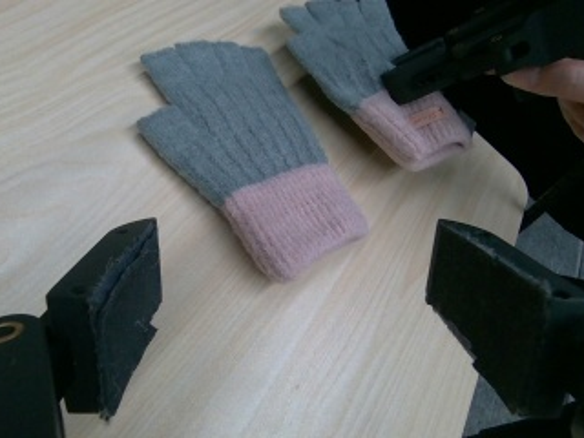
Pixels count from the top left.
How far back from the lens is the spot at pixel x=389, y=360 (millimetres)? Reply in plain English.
The camera is separated from the spot at pixel x=389, y=360 by 221 millimetres.

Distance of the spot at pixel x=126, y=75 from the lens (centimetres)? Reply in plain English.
Seen from the camera, the spot at pixel x=126, y=75 lies at a depth of 22.3 centimetres.

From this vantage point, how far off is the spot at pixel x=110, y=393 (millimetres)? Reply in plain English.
The range from the camera to the spot at pixel x=110, y=393 is 72 millimetres.

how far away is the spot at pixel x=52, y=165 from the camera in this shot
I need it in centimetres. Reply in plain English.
From the viewpoint of this photo, the spot at pixel x=52, y=165 is 18.1 centimetres away.

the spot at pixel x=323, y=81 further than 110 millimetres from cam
Yes

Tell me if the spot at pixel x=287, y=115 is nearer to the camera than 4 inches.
No

